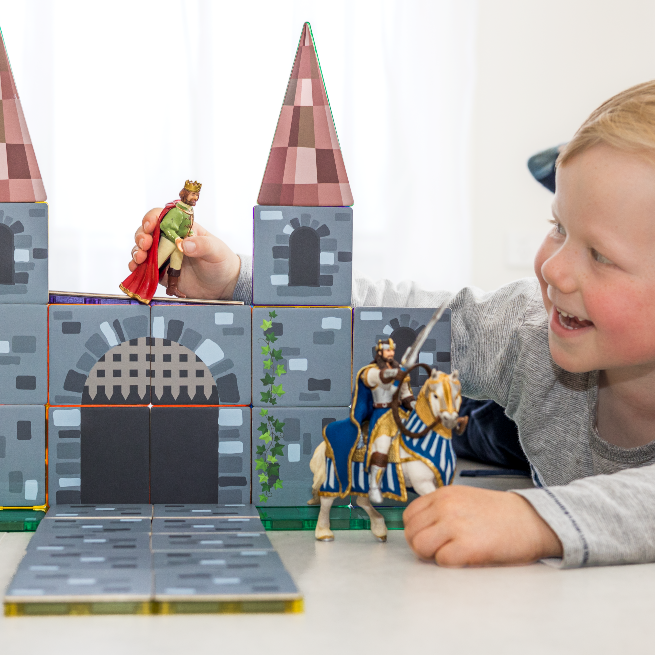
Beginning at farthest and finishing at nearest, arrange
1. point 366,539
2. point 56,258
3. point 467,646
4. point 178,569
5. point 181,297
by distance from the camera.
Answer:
point 56,258, point 181,297, point 366,539, point 178,569, point 467,646

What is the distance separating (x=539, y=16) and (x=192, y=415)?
2.10m

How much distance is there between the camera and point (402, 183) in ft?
7.45

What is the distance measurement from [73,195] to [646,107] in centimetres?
173

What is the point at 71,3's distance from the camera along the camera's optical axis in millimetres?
2027

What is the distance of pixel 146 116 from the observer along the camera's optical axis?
2.07 meters

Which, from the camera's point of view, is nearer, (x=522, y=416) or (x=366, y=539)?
(x=366, y=539)

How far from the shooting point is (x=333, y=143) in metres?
0.79

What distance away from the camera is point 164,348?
2.47 feet

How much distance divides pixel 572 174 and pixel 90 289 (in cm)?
167

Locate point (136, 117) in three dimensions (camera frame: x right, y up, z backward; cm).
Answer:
(-57, 62, -206)

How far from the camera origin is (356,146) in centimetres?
221

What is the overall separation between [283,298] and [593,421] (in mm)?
434

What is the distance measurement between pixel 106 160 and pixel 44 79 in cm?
28

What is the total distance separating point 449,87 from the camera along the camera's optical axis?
229cm

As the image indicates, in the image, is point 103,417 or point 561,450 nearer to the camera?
point 103,417

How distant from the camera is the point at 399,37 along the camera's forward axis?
223 cm

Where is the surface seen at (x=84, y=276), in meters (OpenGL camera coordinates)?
(-0.72, 0.15, -2.07)

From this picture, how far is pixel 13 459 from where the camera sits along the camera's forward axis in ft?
2.42

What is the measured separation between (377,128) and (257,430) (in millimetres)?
1663

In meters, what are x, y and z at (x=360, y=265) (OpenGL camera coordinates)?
(0.11, 0.20, -2.26)

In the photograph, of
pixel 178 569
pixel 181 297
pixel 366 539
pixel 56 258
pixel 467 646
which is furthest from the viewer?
pixel 56 258

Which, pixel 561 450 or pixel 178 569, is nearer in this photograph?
pixel 178 569
